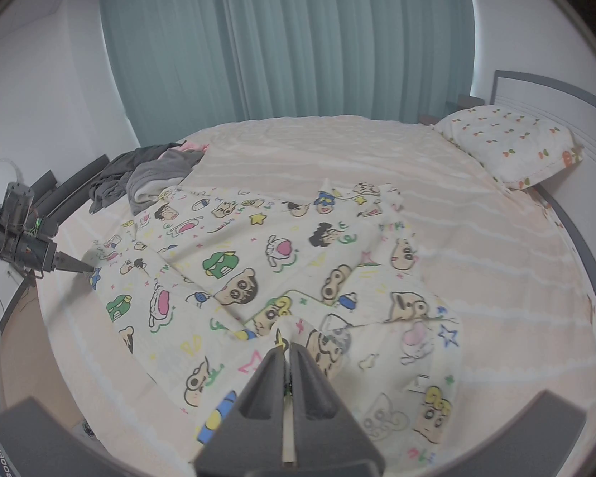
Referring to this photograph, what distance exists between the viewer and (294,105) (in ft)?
4.163

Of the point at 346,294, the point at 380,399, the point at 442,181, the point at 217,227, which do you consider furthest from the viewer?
the point at 442,181

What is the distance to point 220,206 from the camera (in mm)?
325

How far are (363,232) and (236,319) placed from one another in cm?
16.9

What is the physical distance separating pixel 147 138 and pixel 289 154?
2322 millimetres

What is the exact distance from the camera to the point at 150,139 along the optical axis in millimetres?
1651

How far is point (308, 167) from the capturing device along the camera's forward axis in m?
0.433

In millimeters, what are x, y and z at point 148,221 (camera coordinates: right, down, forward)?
(-316, -42, 323)

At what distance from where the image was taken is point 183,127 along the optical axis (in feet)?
5.047

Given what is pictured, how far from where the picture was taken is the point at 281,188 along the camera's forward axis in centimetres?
36.6

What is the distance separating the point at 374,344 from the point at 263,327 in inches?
4.15

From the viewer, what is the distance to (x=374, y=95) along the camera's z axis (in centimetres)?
108.3

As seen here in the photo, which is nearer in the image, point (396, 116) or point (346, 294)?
point (346, 294)

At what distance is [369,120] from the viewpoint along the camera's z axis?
0.926 metres

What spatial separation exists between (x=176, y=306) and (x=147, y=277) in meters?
0.081

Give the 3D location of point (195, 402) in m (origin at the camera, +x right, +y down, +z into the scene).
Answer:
(-0.082, 0.133, 0.104)

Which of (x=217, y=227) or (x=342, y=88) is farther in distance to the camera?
(x=342, y=88)

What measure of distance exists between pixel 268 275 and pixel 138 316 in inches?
6.62

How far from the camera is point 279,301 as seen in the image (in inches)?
6.99

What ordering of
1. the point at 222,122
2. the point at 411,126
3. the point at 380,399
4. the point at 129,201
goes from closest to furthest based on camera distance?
the point at 380,399 < the point at 129,201 < the point at 411,126 < the point at 222,122

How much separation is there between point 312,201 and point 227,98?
5.200 ft

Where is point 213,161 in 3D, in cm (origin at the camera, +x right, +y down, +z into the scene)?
(-28.1, -26.6, 56.8)

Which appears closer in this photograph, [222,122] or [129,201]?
[129,201]
